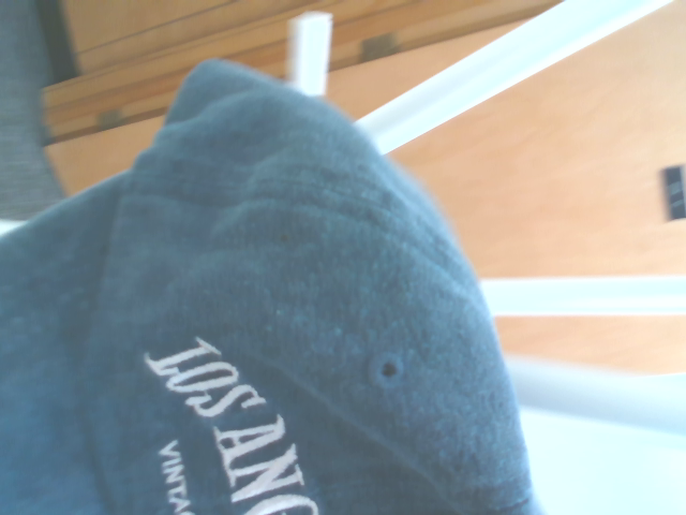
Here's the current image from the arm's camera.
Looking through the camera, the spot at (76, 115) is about 6 ft away.
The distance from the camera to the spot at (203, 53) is 5 ft.
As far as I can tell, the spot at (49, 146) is 6 ft from the camera.
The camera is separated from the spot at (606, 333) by 4 ft.
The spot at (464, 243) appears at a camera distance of 4 ft.
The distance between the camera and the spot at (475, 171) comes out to 4 ft.
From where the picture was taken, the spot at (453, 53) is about 4 ft away.
